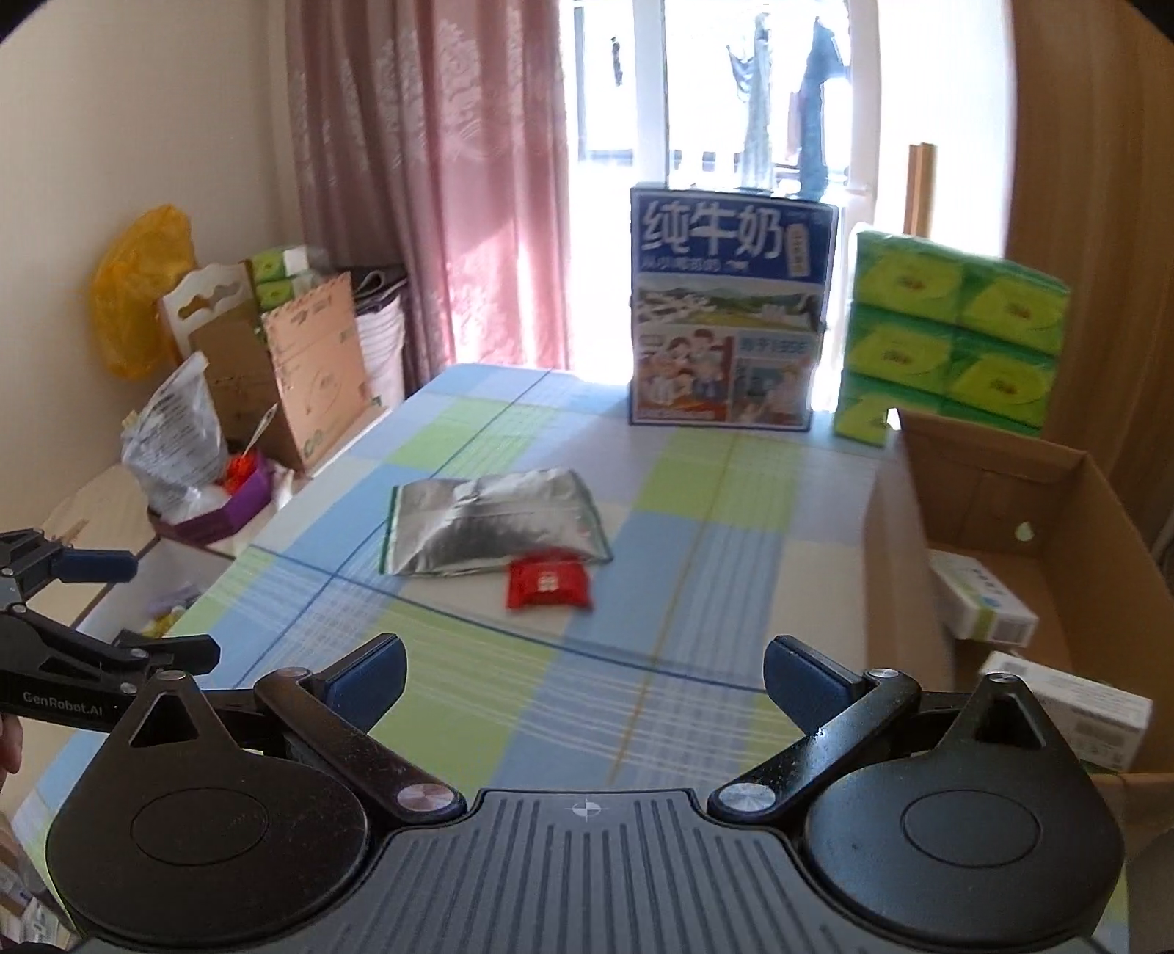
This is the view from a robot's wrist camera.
Determine whether the blue milk carton box near (727, 309) or the small red packet is closer to the camera.
Answer: small red packet
Compute the depth of the open cardboard box near (1028, 529) in camera coordinates. [cm] Leave out the unit.
Answer: 40.3
More than 20 centimetres wide: is that true of the silver foil pouch?
Answer: nope
Work out how long the silver foil pouch is. [cm] Leave out the unit.
Answer: 18.7
